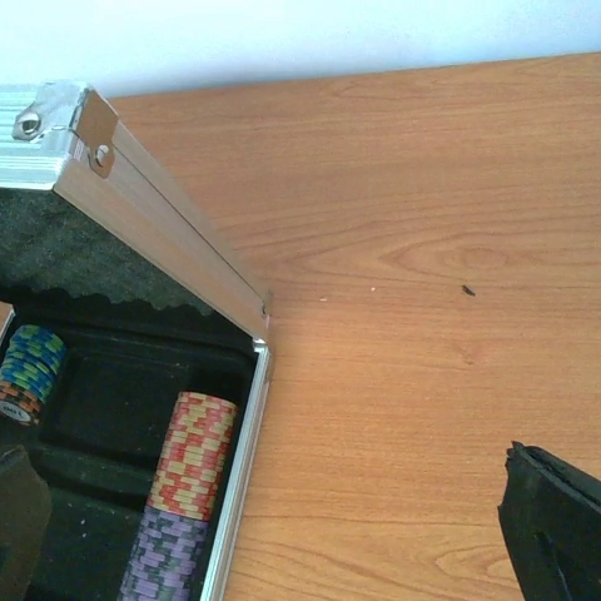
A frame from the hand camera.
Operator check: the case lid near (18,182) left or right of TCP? Left, judging by the image.
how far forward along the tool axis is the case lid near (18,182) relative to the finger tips 0.054 meters or so.
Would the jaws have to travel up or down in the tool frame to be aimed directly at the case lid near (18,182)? Shift up.
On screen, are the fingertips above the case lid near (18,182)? No.
